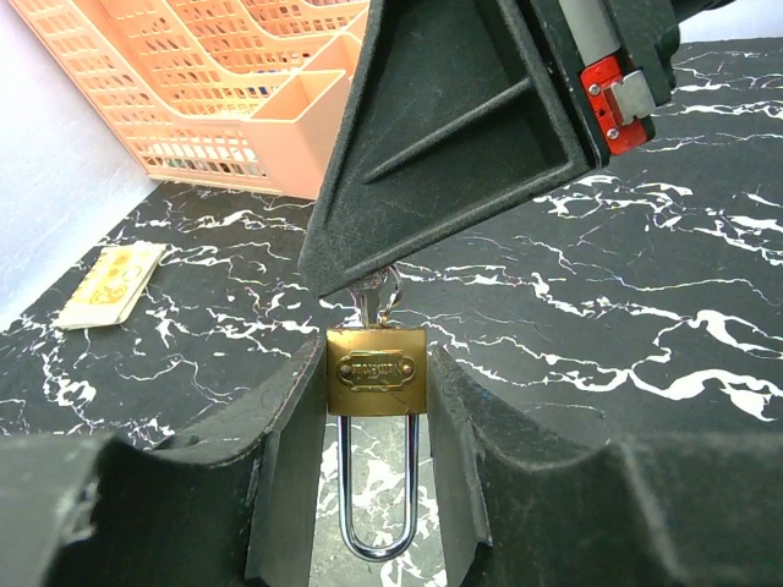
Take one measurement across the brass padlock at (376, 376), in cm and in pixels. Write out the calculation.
Actual size: about 2.5 cm
Edges: (376, 328), (376, 415)
Size in pixels = 415 - 328 = 87 px
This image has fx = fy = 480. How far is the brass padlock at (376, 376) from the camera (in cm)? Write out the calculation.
Distance from the camera = focal length * actual size / size in pixels = 480 * 2.5 / 87 = 13.8 cm
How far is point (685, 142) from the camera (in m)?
0.372
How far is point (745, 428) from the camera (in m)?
0.231
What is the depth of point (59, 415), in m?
0.384
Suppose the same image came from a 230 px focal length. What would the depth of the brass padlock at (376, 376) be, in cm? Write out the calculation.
Distance from the camera = focal length * actual size / size in pixels = 230 * 2.5 / 87 = 6.6 cm
